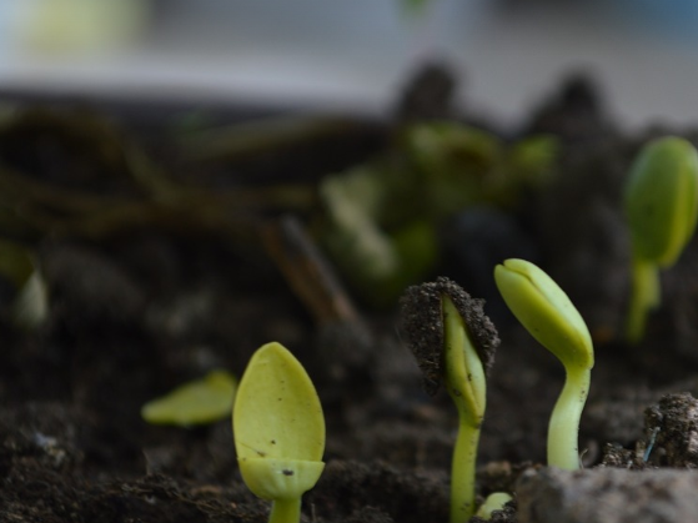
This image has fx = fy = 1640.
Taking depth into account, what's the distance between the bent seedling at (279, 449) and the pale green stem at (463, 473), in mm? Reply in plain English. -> The distance from the bent seedling at (279, 449) to the pale green stem at (463, 473) is 26 mm.
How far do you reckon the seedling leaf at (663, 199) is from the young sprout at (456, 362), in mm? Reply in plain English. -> The 3D distance between the seedling leaf at (663, 199) and the young sprout at (456, 362) comes to 60 mm.
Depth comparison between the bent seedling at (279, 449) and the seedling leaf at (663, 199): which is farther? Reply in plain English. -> Looking at the bent seedling at (279, 449) and the seedling leaf at (663, 199), the one further back is the seedling leaf.
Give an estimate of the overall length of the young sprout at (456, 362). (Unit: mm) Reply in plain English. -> Judging from the image, the young sprout at (456, 362) is about 29 mm long.
